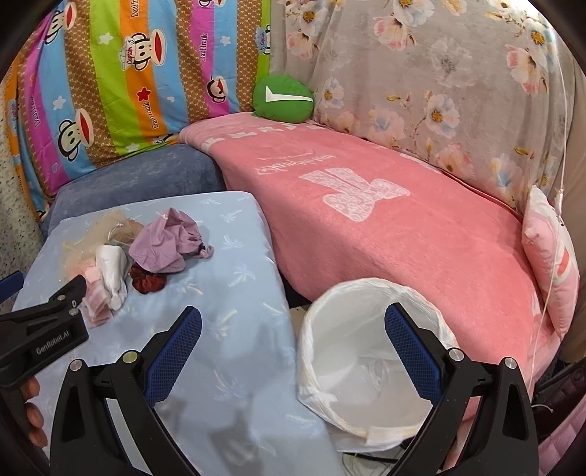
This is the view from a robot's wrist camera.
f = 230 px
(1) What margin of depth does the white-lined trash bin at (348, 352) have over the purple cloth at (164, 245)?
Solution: Roughly 0.142 meters.
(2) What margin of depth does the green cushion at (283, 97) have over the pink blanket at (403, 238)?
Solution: Roughly 0.645 meters.
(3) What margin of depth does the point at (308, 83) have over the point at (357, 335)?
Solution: Roughly 0.632 meters.
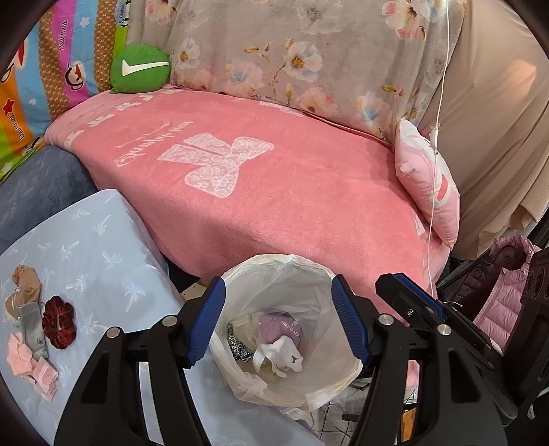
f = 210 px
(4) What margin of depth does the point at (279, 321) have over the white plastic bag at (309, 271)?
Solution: Roughly 0.077 meters.
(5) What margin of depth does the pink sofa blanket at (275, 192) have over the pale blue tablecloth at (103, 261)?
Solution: Roughly 0.162 meters.
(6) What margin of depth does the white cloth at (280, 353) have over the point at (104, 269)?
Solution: Roughly 0.134 meters.
